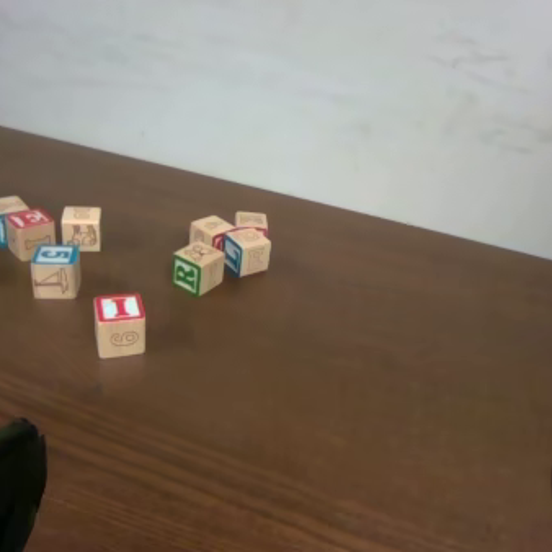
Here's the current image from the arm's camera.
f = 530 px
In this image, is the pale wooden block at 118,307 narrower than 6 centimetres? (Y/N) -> Y.
